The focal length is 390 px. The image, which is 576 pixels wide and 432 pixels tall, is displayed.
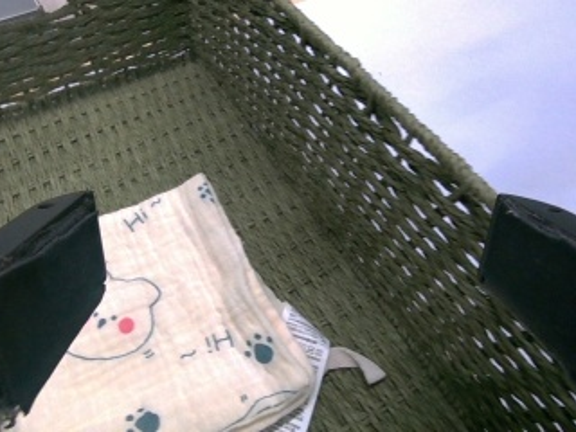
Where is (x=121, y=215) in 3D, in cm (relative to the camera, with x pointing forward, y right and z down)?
(22.8, -10.0, -0.1)

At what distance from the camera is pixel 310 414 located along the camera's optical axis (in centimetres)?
19.2

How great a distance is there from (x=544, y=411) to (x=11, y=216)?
306 mm

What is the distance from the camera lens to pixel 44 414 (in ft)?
0.554

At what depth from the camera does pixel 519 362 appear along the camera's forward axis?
0.157 m

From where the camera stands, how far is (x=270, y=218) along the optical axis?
10.15 inches

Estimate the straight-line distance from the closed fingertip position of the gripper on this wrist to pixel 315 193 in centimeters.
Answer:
13.5

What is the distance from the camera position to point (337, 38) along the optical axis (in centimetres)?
37.6

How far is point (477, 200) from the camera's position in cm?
13.9

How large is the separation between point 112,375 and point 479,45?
408 mm

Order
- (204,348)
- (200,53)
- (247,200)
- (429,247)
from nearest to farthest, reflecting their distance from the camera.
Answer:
(429,247) → (204,348) → (247,200) → (200,53)

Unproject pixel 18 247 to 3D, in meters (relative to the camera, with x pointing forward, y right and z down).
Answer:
(0.064, -0.046, 0.005)

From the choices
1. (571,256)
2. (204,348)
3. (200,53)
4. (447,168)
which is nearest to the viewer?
(571,256)

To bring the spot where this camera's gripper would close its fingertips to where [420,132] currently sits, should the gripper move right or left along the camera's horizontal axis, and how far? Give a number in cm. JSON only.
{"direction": "right", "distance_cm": 4.6}

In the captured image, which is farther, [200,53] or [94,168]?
[200,53]

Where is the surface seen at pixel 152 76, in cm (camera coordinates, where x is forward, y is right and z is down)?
(32.6, -11.6, -11.9)

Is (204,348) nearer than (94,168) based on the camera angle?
Yes

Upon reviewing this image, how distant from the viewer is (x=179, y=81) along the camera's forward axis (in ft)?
1.062

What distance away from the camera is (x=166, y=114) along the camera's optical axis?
0.994 feet

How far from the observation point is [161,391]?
181mm

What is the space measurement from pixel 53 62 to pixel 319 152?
22.2 cm

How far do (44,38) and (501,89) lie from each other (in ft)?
1.212

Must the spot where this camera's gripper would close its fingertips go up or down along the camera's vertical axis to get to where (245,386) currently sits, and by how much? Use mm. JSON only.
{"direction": "down", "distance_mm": 78}

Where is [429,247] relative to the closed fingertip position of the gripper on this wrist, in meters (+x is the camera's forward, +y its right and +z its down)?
(0.060, 0.057, 0.012)

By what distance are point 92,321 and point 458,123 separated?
0.300 meters

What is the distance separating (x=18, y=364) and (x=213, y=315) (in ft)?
0.480
